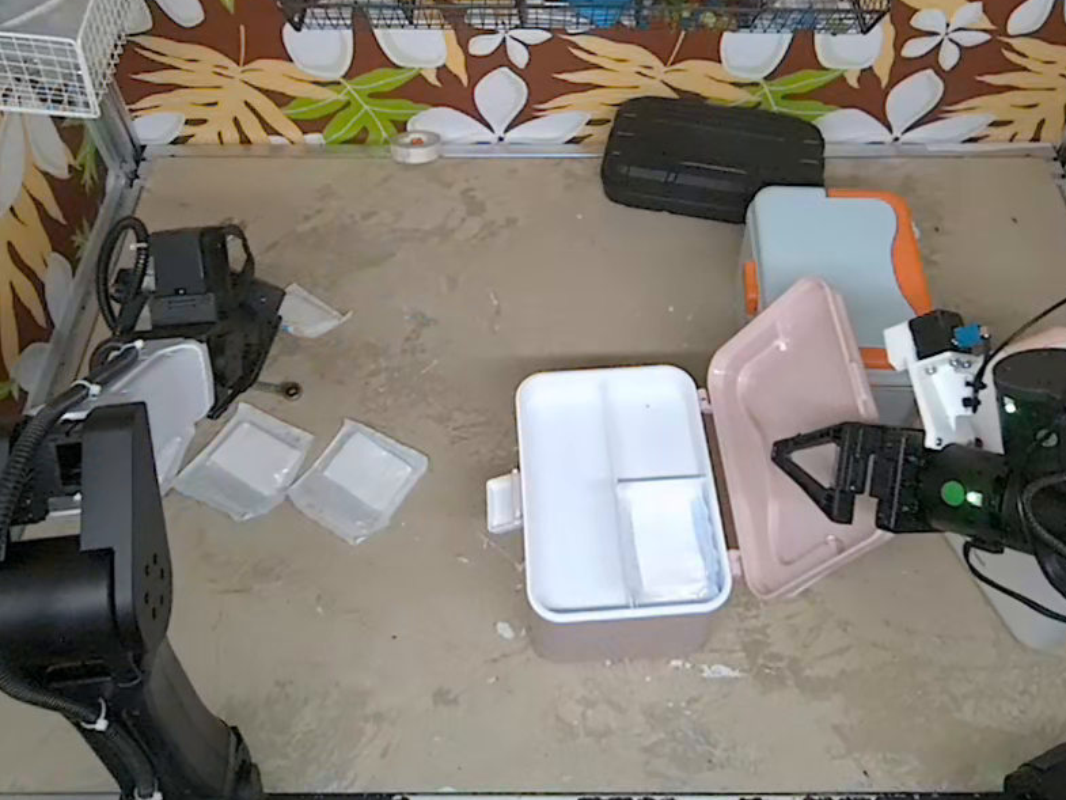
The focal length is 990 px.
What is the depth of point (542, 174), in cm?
121.9
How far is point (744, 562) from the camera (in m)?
0.77
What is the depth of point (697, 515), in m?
0.82
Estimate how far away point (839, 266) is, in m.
0.92
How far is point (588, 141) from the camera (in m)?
1.28
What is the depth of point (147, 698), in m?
0.54
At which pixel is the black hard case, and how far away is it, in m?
(675, 155), 1.143 m
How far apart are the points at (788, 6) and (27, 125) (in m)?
0.80
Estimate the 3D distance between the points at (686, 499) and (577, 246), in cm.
39.6
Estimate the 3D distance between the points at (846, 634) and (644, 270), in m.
0.44
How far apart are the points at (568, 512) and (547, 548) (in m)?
0.03
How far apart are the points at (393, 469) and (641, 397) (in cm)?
25.6
